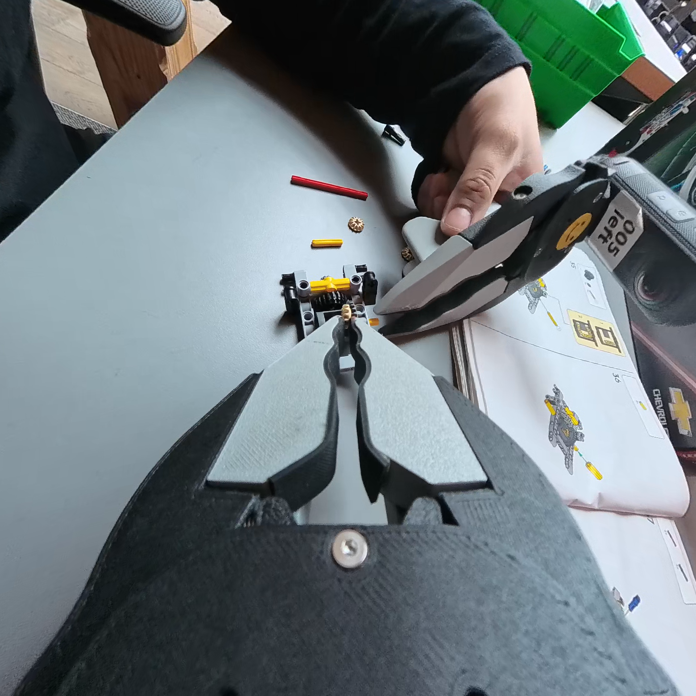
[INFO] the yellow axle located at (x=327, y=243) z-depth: 21.1cm
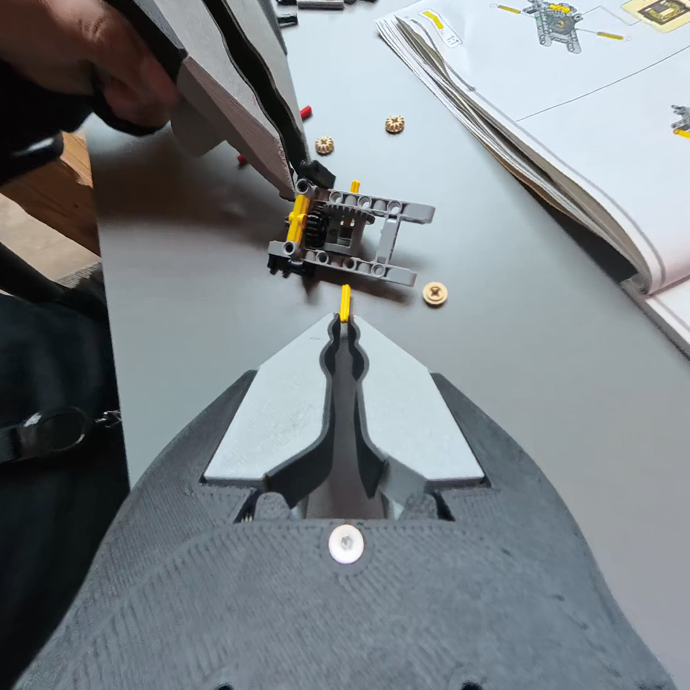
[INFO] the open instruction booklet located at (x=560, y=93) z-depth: 17.7cm
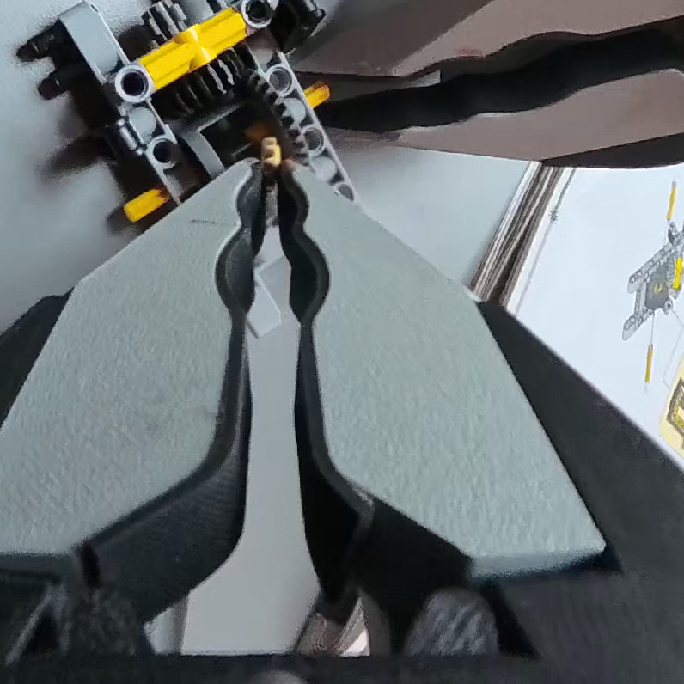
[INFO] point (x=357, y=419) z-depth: 8.1cm
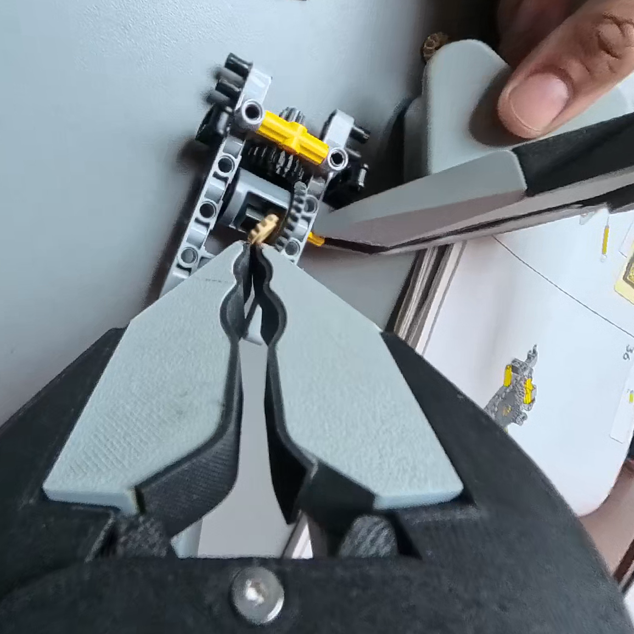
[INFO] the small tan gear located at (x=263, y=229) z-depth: 14.6cm
